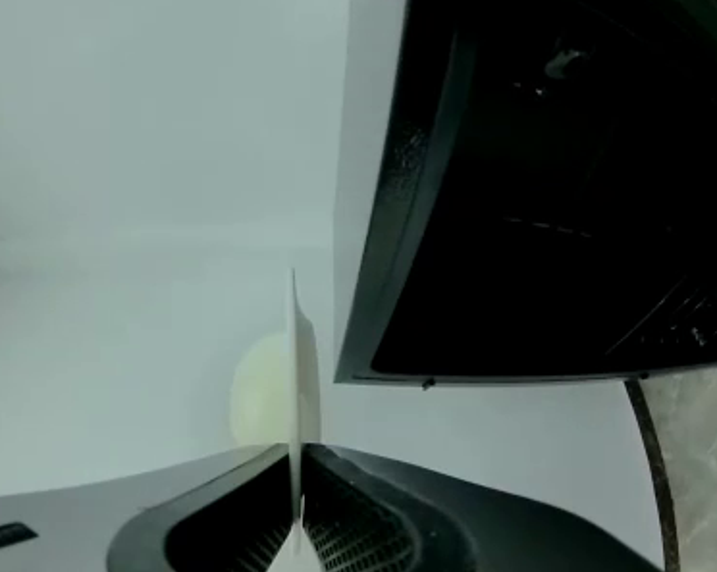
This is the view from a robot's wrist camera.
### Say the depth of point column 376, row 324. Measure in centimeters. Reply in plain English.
Point column 376, row 324 has a depth from the camera of 22.8 centimeters.

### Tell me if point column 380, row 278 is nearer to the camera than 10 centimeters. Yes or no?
No.

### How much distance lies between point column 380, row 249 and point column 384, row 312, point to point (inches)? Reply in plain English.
A string stretched from point column 380, row 249 to point column 384, row 312 would measure 2.4 inches.

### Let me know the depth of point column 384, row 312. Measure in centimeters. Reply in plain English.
In camera coordinates, point column 384, row 312 has a depth of 21.7 centimeters.

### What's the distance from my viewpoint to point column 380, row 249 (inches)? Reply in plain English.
Seen from the camera, point column 380, row 249 lies at a depth of 6.7 inches.

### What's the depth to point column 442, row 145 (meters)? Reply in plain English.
The camera sees point column 442, row 145 at a depth of 0.128 meters.

